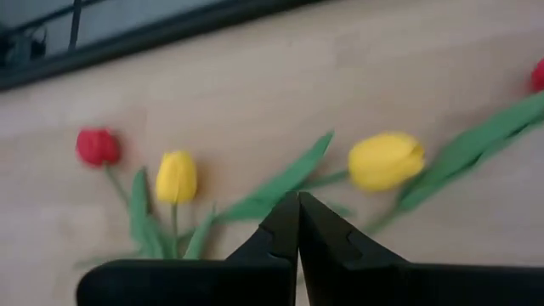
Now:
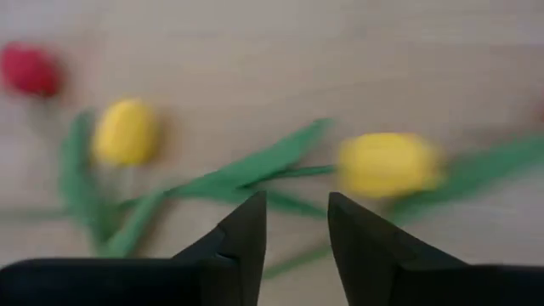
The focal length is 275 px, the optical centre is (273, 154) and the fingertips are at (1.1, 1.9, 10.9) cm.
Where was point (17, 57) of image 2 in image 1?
[88, 138]
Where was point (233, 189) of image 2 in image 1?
[267, 206]
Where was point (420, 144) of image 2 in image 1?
[406, 136]
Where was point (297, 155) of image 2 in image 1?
[312, 167]
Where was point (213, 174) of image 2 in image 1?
[249, 197]
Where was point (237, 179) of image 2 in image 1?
[269, 197]
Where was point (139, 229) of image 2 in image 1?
[198, 253]
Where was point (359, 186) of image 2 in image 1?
[366, 182]
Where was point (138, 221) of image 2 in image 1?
[196, 246]
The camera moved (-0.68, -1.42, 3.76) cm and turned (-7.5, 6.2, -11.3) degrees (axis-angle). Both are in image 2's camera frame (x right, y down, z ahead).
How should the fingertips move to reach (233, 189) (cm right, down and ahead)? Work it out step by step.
Match in image 1: (267, 206)
Lens distortion: small
Without the rotation = (267, 206) rotated by (7.5, -6.2, 11.3) degrees = (231, 165)
Parallax in y = 165 - 189 = -24 px
Pixels from centre = 165 - 154 = 11 px
Depth = (focal length * move down - pixels from centre * move ahead) / parallax = (275 * (-1.42) - 11 * 3.76) / (-24) = (-390.5 - 41.36) / (-24) = -431.86 / (-24) = 18.0 cm
Right of the camera = (x - centre x) * depth / focal length = (233 - 273) * 18.0 / 275 = -2.6 cm
Down from the camera = (y - centre y) * depth / focal length = (189 - 154) * 18.0 / 275 = 2.3 cm
Offset = (right, down, depth) - fingertips = (-2.6, 2.3, 18.0) - (1.1, 1.9, 10.9) = (-3.7, 0.4, 7.1) cm
Is that point where the fingertips would close? no
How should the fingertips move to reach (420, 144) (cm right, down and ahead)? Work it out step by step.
Match in image 1: (406, 136)
Lens distortion: small
Without the rotation = (406, 136) rotated by (7.5, -6.2, 11.3) degrees = (377, 124)
Parallax in x = 377 - 420 = -43 px
Pixels from centre = 377 - 273 = 104 px
Depth = (focal length * move right - pixels from centre * move ahead) / parallax = (275 * (-0.68) - 104 * 3.76) / (-43) = (-187 - 391.04) / (-43) = -578.04 / (-43) = 13.4 cm
Right of the camera = (x - centre x) * depth / focal length = (420 - 273) * 13.4 / 275 = 7.2 cm
Down from the camera = (y - centre y) * depth / focal length = (144 - 154) * 13.4 / 275 = -0.5 cm
Offset = (right, down, depth) - fingertips = (7.2, -0.5, 13.4) - (1.1, 1.9, 10.9) = (6.1, -2.4, 2.5) cm
Is that point where the fingertips would close? no
